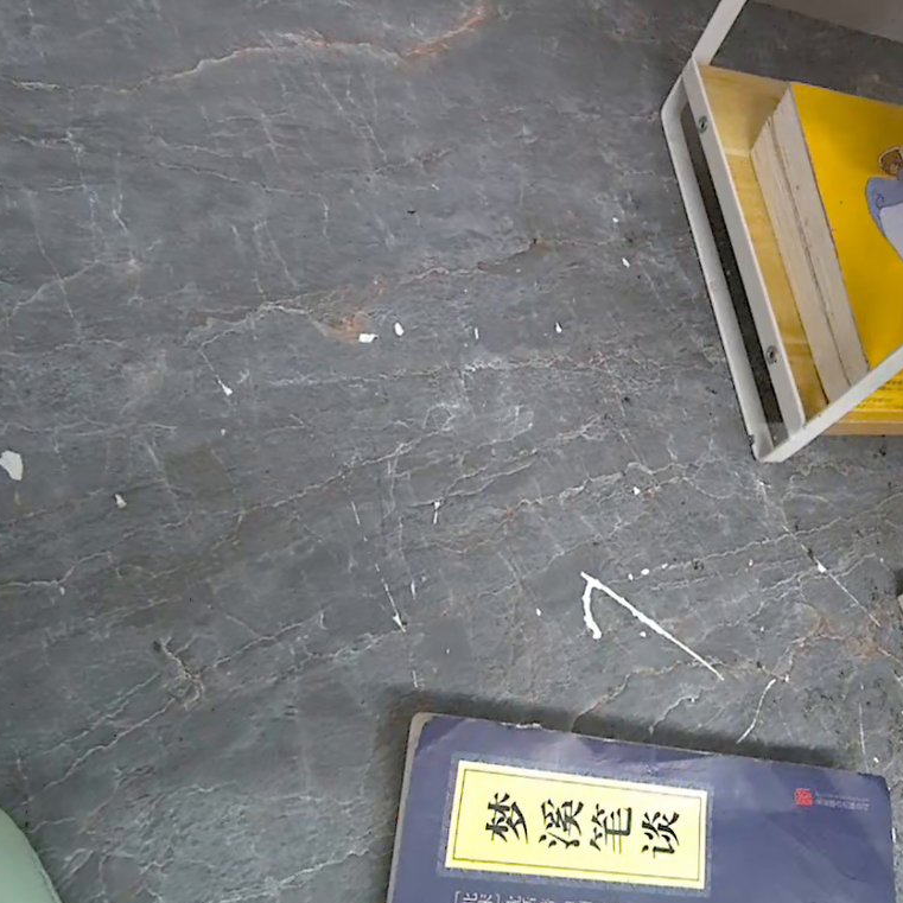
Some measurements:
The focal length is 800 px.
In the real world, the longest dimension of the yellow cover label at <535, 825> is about 9.1 cm.
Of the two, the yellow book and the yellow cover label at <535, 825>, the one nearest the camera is the yellow cover label.
